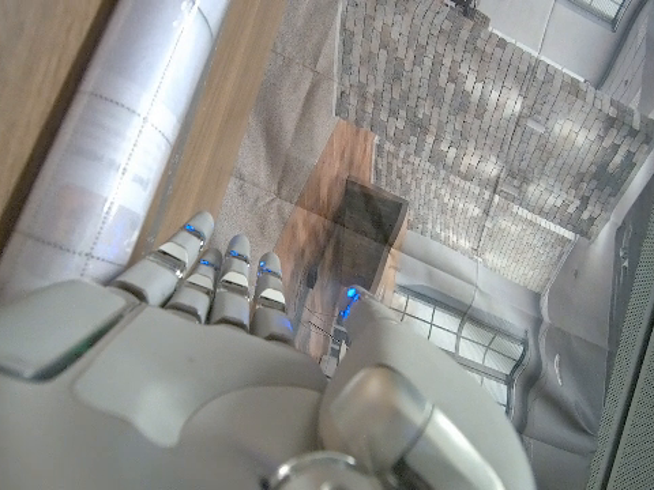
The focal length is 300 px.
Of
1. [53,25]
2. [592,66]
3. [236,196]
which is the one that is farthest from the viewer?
[592,66]

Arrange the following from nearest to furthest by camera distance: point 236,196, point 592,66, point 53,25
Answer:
point 53,25 < point 236,196 < point 592,66

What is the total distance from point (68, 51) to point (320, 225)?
469 mm

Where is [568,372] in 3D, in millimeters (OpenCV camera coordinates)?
(467, 233, 659)

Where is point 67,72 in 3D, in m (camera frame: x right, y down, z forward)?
(-0.094, -0.058, 0.099)

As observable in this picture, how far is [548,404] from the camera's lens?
647 millimetres

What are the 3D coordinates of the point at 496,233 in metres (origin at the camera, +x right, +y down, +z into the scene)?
(0.323, -0.020, 0.638)

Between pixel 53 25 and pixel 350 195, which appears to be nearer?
pixel 53 25

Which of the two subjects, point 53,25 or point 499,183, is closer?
point 53,25

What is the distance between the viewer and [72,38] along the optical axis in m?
0.10

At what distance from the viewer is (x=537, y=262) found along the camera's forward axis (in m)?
0.66

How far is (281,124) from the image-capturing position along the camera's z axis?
1.791 feet

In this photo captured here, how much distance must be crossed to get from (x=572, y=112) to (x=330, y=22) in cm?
51.2

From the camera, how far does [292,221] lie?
21.56 inches

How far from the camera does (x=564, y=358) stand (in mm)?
658

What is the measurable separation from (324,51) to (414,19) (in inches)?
7.42

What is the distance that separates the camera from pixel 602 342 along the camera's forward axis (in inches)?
26.76

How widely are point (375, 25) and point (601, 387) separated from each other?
792mm

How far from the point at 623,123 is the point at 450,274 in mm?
473

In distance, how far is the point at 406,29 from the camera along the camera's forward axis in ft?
2.00

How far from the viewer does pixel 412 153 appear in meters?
0.60

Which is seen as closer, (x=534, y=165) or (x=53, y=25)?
(x=53, y=25)

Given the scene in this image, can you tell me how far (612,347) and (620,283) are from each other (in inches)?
4.73
